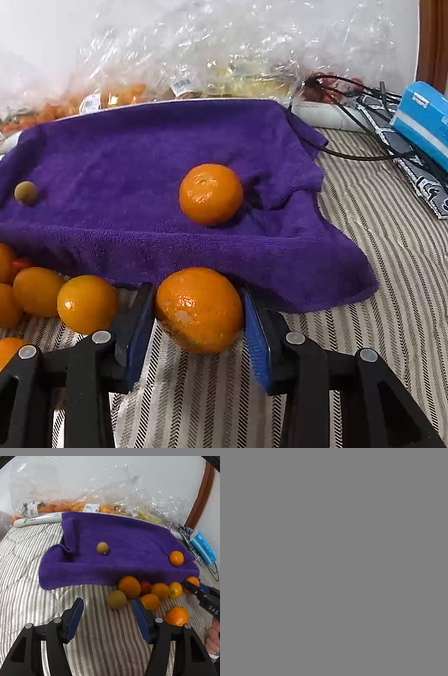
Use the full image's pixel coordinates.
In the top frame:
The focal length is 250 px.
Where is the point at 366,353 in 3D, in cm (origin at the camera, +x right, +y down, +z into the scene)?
(4.9, 4.3, 6.7)

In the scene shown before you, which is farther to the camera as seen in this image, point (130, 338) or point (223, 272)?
point (223, 272)

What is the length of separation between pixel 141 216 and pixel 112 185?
5.9 cm

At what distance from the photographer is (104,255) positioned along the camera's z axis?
0.129 m

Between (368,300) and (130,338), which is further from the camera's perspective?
(368,300)

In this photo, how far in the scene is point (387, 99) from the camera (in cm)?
26.3

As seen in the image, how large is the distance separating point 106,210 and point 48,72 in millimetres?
370

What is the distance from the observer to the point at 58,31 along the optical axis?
10.32 inches

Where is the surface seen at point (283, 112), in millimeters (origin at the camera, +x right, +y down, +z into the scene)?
(63, -113, 236)

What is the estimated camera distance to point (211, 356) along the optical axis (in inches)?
4.55

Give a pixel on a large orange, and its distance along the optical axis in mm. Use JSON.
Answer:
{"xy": [200, 309], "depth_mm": 95}

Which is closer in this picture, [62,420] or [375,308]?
[62,420]

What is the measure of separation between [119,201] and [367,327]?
201 mm

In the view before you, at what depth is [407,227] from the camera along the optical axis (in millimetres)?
168

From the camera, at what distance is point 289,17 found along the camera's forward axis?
0.260 m

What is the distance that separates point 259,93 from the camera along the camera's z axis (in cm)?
26.6

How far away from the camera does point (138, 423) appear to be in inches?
3.49

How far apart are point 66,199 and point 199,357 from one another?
187 millimetres
